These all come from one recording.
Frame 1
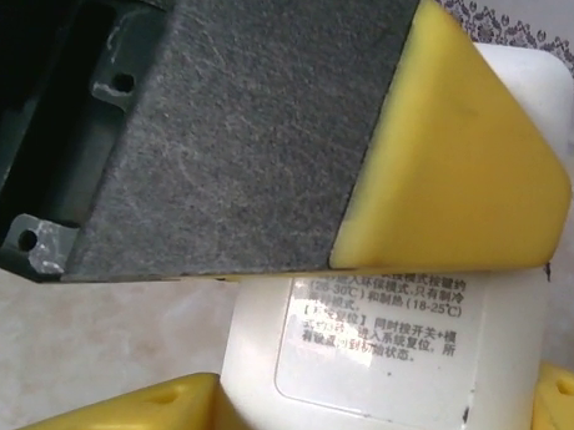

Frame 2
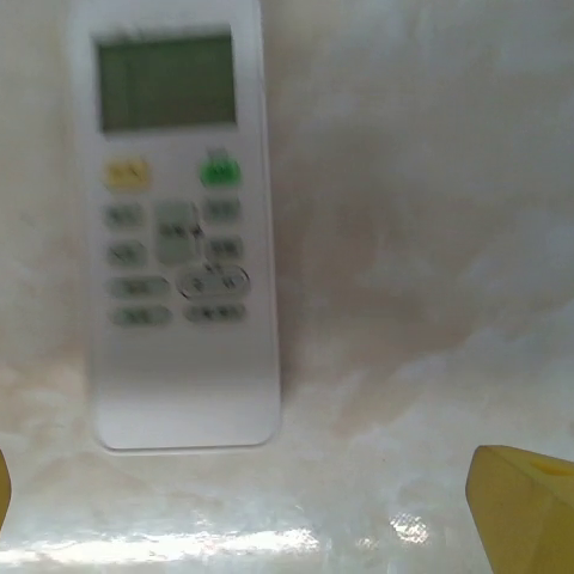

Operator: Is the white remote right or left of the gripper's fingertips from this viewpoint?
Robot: left
